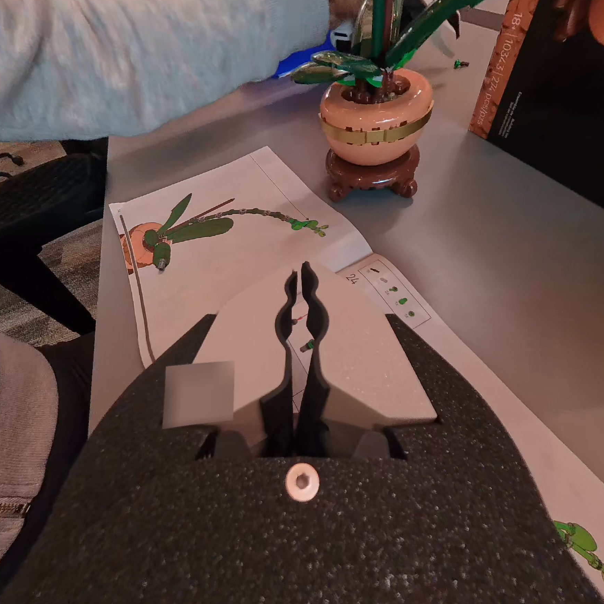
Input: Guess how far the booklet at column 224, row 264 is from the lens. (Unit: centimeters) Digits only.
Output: 22.4
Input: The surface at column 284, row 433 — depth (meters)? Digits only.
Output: 0.150
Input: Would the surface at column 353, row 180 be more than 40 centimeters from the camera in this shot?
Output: no
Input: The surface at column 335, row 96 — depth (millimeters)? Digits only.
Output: 195
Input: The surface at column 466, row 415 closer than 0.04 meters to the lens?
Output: no
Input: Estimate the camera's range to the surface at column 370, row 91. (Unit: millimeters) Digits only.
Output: 188
